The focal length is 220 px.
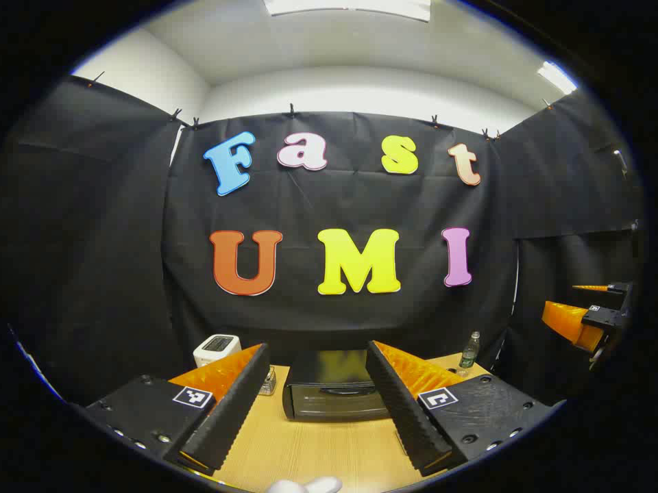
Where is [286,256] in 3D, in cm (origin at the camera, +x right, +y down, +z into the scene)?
(-16.1, 4.2, 81.0)

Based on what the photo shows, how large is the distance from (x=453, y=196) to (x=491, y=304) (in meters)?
0.617

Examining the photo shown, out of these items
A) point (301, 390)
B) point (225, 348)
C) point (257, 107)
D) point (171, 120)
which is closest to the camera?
point (301, 390)

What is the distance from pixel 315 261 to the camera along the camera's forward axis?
815 mm

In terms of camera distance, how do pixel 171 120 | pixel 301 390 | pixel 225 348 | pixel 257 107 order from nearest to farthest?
pixel 301 390, pixel 225 348, pixel 171 120, pixel 257 107

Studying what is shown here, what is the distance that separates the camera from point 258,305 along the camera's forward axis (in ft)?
2.560

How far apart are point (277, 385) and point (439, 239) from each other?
0.886 metres

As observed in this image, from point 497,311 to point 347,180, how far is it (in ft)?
3.342

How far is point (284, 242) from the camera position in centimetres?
82.2

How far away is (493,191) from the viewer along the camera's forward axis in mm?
868

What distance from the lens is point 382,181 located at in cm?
86.9

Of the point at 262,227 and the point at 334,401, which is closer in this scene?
the point at 334,401

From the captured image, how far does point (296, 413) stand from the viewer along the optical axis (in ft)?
1.222

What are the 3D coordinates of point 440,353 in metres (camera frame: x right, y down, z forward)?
(0.517, 0.553, 0.796)

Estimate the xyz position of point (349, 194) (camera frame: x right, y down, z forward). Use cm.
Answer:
(8.2, -23.6, 85.5)

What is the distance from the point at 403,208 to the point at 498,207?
0.563 m

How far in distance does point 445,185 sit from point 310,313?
862 mm

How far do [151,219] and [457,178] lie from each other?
54.62 inches

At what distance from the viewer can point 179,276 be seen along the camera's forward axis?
757mm

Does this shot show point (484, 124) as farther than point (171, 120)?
Yes

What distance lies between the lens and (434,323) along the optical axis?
2.627 feet

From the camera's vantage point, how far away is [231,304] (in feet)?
2.536
